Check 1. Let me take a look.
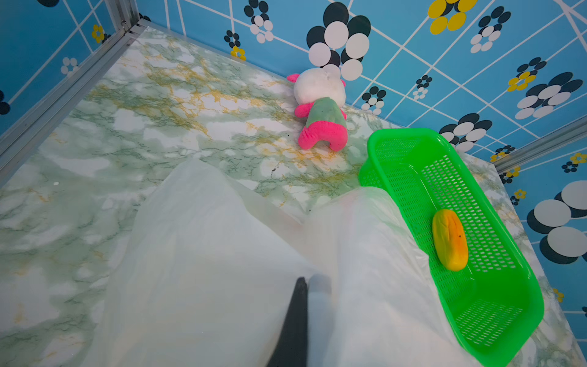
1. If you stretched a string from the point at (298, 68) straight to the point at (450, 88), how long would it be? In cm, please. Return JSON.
{"result_cm": 41}
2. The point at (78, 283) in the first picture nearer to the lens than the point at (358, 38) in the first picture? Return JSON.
{"result": true}
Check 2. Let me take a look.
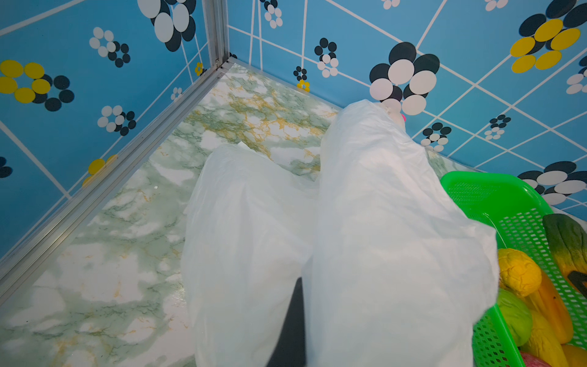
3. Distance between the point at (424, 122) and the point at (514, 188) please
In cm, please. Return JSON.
{"result_cm": 23}
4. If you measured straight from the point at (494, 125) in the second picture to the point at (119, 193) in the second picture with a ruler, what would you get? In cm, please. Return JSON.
{"result_cm": 78}
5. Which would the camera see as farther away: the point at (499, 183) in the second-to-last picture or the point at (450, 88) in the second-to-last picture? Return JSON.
{"result": "point at (499, 183) in the second-to-last picture"}
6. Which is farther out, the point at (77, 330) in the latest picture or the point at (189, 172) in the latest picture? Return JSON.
{"result": "point at (189, 172) in the latest picture"}
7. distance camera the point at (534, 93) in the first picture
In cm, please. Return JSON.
{"result_cm": 54}
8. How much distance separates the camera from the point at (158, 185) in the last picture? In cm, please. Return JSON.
{"result_cm": 34}
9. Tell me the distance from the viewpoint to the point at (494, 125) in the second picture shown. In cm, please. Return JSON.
{"result_cm": 50}
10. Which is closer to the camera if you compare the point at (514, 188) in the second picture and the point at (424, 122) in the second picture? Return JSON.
{"result": "point at (514, 188) in the second picture"}
